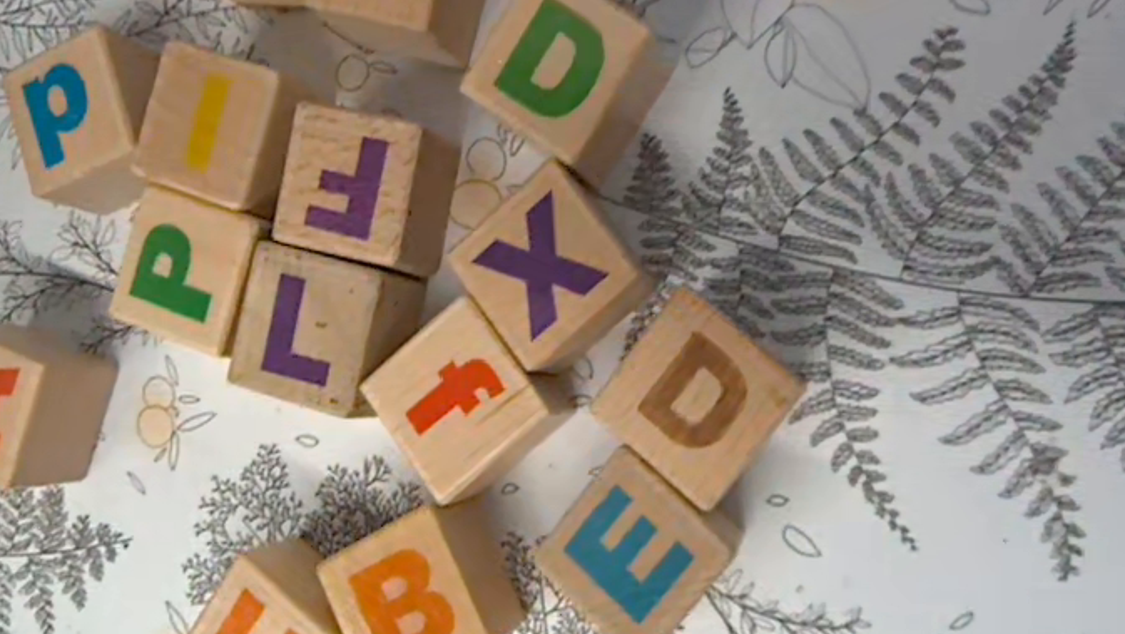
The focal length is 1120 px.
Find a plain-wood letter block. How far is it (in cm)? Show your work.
Location: (692, 400)
Edges: (633, 348), (758, 451)
Apparent size = sqrt((758 - 633)^2 + (451 - 348)^2) = 162 px
Real size: about 2.9 cm
Depth = focal length * real size / apparent size = 1120 * 2.9 / 162 = 20.0 cm
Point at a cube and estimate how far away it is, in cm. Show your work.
Location: (425, 594)
Edges: (341, 630), (503, 561)
Apparent size = sqrt((503 - 341)^2 + (630 - 561)^2) = 176 px
Real size: about 3.6 cm
Depth = focal length * real size / apparent size = 1120 * 3.6 / 176 = 22.9 cm
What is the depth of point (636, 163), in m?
0.25
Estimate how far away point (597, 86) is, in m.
0.22
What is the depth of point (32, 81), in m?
0.26
